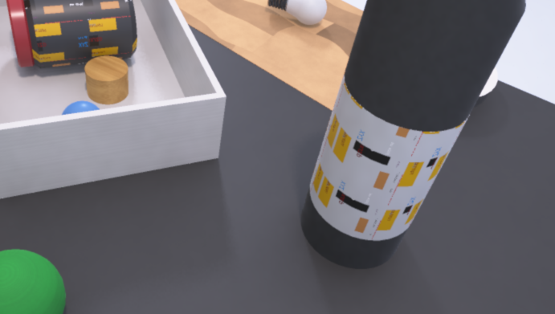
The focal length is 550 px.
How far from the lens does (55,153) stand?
1.432 feet

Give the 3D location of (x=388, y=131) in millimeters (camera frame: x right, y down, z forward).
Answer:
(71, -16, 355)

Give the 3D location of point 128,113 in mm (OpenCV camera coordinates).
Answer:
(-119, -35, 438)

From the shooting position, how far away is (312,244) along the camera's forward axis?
46.6 cm

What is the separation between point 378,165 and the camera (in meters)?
0.376

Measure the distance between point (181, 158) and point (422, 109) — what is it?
0.241m

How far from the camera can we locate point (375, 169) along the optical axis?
0.379 m

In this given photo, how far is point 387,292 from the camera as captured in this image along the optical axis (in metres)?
0.448

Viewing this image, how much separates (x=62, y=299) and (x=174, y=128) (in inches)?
6.79

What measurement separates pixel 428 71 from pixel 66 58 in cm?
37.0

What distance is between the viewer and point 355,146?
37.8 centimetres

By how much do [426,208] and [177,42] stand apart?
0.960ft

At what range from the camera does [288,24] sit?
2.320 ft

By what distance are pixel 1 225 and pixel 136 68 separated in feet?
0.749

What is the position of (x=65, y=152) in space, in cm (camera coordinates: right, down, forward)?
(-17.1, -0.4, 44.0)

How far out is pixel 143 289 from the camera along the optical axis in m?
0.413

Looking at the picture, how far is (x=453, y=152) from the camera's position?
58.3 cm
